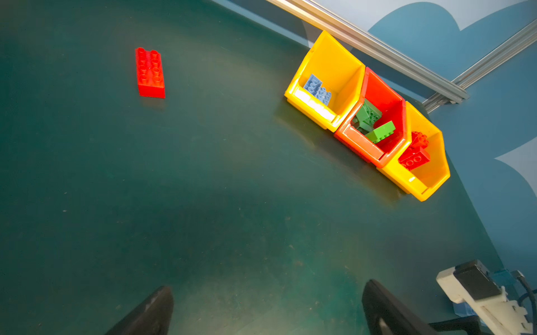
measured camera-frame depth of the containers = 42.9 centimetres
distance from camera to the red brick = 26.0 centimetres
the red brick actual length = 6.5 centimetres
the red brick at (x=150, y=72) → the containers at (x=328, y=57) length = 36.9 centimetres
